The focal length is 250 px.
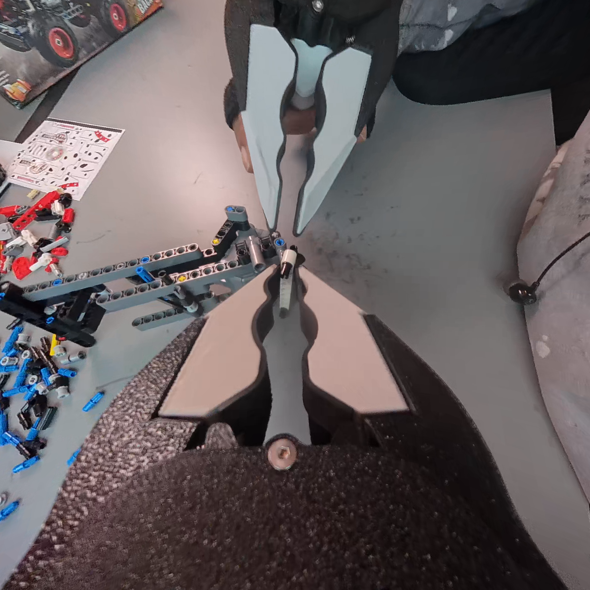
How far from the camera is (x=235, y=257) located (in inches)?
6.68

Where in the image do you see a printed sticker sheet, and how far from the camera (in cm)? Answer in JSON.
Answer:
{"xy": [63, 155], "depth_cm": 30.4}

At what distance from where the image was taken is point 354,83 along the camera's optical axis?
0.449 feet

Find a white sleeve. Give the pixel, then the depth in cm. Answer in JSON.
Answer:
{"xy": [289, 258], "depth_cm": 13.9}

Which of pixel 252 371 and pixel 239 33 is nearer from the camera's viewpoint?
pixel 252 371

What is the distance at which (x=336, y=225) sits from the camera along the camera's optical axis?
219 millimetres

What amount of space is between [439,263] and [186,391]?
0.650ft

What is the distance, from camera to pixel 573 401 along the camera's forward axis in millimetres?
140

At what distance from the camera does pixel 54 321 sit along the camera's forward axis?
0.168 meters

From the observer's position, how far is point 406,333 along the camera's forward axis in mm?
182

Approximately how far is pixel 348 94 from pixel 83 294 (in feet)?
0.685

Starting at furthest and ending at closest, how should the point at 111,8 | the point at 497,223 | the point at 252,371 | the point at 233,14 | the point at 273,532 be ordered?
the point at 111,8
the point at 497,223
the point at 233,14
the point at 252,371
the point at 273,532

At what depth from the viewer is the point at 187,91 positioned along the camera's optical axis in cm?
30.9

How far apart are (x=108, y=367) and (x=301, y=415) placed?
16.6 centimetres

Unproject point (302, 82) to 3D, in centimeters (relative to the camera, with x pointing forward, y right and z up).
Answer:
(16.0, 0.5, 13.8)

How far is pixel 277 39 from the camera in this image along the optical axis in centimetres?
13.1

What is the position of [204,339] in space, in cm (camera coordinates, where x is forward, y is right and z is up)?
(8.5, -3.1, -1.5)

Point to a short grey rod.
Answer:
(284, 295)

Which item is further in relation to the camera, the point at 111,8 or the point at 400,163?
the point at 111,8

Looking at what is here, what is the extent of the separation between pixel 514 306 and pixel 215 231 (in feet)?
0.819
